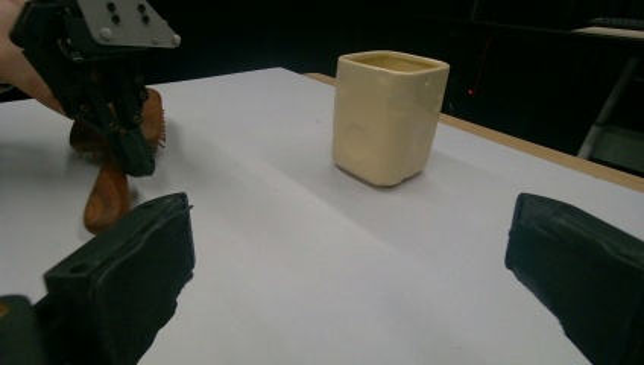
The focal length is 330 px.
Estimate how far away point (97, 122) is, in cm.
25.8
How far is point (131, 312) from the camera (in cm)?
6.3
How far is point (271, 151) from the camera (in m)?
0.377
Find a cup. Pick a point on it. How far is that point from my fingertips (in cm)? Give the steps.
Where the fingertips would meet: pixel (347, 201), depth ≈ 11.2 cm
Cup: pixel (389, 82), depth ≈ 26.0 cm
Ahead = object depth − fingertip depth = 26.0 − 11.2 = 14.8 cm
Right of the fingertips ≈ 4.5 cm
Down from the fingertips ≈ -8.5 cm
Straight-line distance = √(ahead² + right² + down²) = √(14.8² + 4.5² + (-8.5)²) = 17.7 cm
